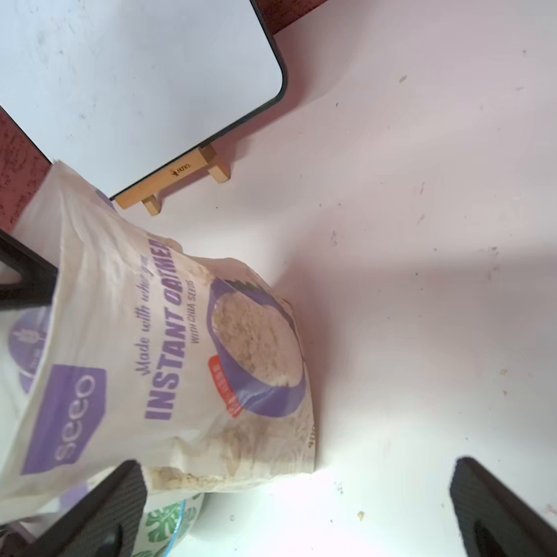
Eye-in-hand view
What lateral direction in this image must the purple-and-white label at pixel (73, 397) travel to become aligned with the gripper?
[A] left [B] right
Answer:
[B] right
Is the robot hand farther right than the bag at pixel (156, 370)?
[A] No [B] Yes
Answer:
[B] Yes
